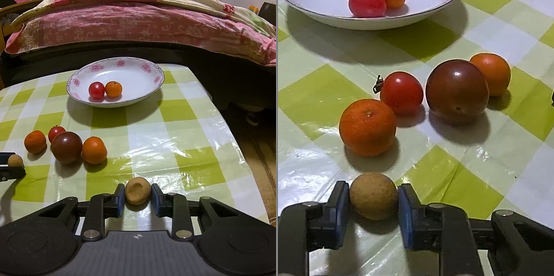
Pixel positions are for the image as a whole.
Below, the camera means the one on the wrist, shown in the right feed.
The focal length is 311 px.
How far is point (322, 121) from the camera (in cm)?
21.0
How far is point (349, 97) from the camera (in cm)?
22.5
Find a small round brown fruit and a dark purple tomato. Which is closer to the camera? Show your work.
Small round brown fruit: at (373, 195), depth ~ 14.4 cm
Dark purple tomato: at (457, 92), depth ~ 18.4 cm
Compare the depths: 14.4 < 18.4
Closer to the camera: small round brown fruit
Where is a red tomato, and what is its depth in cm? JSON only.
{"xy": [367, 2], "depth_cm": 26.2}
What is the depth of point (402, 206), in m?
0.13
